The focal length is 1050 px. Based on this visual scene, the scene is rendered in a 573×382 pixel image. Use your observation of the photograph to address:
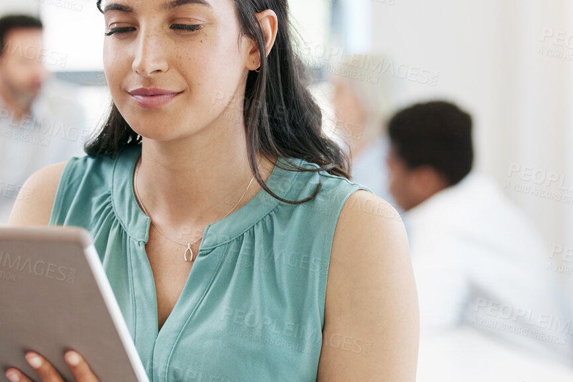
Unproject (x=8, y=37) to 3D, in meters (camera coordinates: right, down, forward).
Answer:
(-1.13, -0.62, 4.27)

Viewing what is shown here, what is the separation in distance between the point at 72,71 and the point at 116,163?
4.05 meters

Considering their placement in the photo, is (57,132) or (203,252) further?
(57,132)

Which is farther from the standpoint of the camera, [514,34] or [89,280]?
[514,34]

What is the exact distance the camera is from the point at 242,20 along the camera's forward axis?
1.33 m

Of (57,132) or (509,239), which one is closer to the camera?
(509,239)

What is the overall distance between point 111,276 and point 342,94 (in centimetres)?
330

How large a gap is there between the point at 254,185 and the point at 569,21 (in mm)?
4014

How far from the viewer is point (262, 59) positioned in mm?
1384

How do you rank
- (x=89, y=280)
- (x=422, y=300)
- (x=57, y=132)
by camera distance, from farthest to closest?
(x=57, y=132), (x=422, y=300), (x=89, y=280)

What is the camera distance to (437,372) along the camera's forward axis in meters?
2.49

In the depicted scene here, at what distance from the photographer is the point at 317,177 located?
1384 mm

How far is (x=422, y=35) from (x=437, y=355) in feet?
10.3

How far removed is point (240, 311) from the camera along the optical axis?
50.0 inches

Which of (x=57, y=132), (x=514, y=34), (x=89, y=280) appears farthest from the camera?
(x=514, y=34)

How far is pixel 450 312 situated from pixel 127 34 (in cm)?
190

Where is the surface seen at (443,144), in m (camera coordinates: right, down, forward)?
(0.49, -0.14, 3.27)

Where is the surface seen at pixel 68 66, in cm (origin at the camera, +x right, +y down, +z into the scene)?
(-111, -63, 537)

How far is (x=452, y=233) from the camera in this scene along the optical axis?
305 cm

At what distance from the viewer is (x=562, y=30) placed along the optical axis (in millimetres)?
5128

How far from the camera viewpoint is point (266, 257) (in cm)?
132

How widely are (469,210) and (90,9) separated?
283 centimetres

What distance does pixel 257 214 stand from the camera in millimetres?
1348
